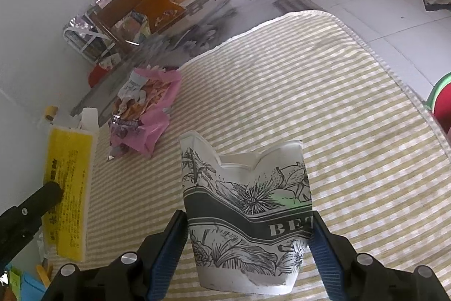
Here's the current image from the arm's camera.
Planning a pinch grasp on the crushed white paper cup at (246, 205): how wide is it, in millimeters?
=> 59mm
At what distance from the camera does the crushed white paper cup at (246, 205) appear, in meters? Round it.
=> 0.10m
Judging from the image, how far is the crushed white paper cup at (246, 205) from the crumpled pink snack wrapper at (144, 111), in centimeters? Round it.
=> 22cm
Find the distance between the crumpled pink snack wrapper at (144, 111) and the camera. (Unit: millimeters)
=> 261mm
